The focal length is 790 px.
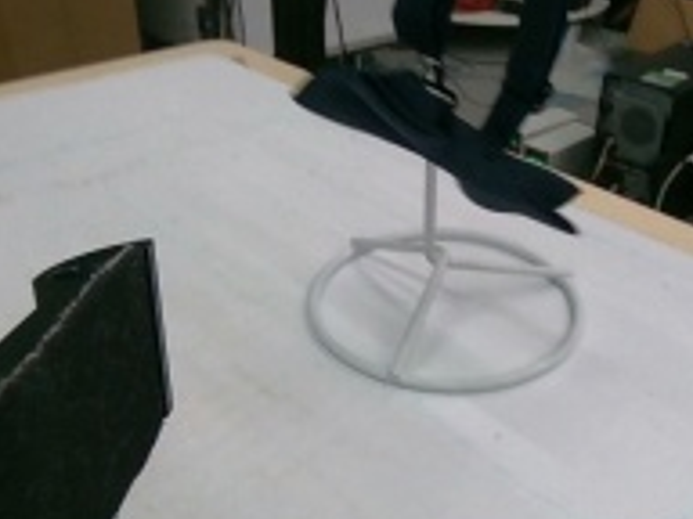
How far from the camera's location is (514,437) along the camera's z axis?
0.31 metres

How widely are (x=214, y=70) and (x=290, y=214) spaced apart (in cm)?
28.9

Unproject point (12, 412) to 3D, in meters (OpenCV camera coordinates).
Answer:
(-0.028, 0.013, 0.068)

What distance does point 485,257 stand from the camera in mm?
436

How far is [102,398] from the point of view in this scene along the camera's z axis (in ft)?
0.27

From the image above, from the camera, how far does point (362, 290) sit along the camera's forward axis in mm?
409

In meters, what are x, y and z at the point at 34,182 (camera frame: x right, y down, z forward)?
(-0.201, -0.050, 0.524)

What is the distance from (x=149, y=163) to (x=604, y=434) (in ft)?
1.18

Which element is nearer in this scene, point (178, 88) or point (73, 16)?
point (178, 88)

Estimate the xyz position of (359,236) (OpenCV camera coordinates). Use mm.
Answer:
(8, -14, 458)

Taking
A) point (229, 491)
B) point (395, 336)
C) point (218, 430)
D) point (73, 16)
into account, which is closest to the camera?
point (229, 491)

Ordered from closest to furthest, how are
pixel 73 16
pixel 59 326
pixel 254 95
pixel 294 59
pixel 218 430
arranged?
pixel 59 326
pixel 218 430
pixel 254 95
pixel 294 59
pixel 73 16

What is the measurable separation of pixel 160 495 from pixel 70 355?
0.24 metres

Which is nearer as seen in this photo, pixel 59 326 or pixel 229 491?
pixel 59 326

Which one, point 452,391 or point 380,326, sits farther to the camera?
point 380,326

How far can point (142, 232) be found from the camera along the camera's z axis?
465mm

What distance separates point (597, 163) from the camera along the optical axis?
1.69 meters

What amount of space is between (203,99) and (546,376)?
41.1 cm

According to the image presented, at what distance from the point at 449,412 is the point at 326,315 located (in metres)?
0.09

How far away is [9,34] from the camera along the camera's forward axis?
1969 mm

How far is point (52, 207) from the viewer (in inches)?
19.46

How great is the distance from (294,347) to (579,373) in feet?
0.43

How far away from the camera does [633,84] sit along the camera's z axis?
5.073 feet
